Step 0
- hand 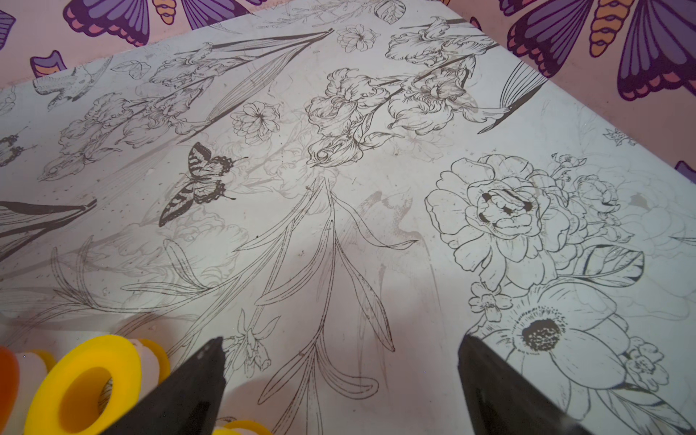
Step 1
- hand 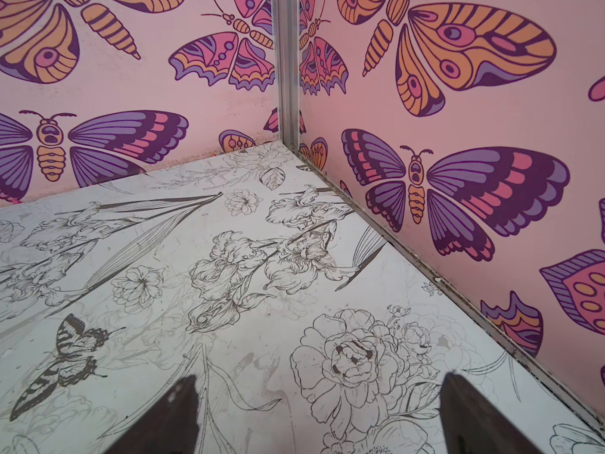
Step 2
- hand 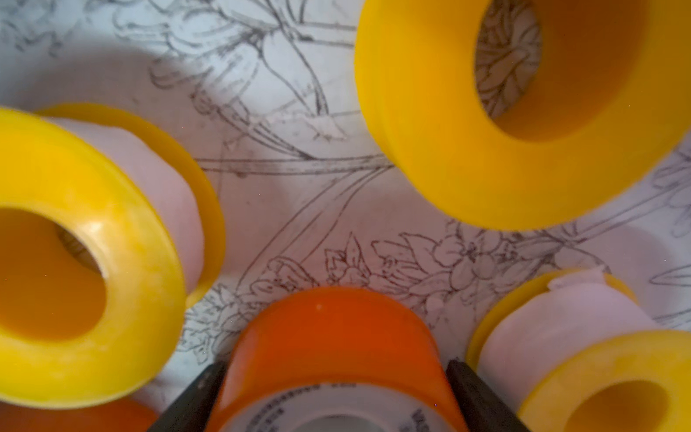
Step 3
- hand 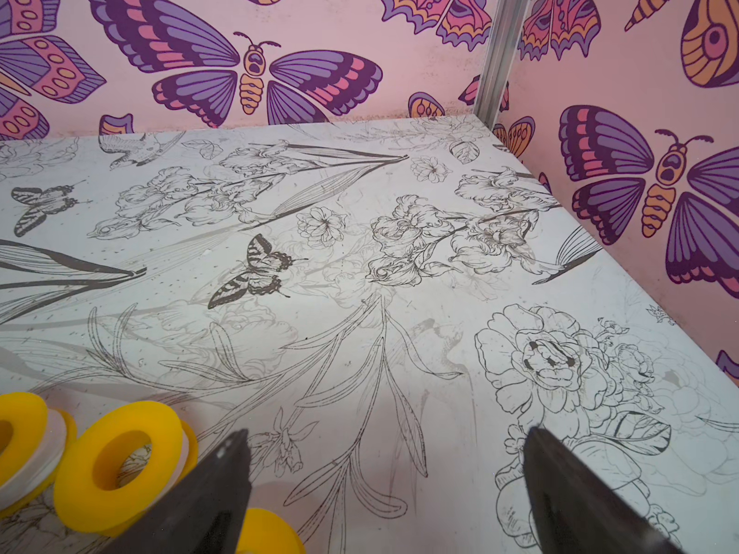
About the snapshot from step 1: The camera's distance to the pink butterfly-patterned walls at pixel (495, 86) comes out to 26.2 cm.
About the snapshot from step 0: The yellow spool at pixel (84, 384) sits 14.0 cm from the camera.
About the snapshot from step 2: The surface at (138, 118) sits 6.6 cm from the camera.
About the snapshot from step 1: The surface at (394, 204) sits 43.1 cm from the camera.
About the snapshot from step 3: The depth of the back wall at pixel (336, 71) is 49.4 cm.
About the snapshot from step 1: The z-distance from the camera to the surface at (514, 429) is 6.7 cm.
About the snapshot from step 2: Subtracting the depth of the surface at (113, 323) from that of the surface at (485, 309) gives 3.9 cm.
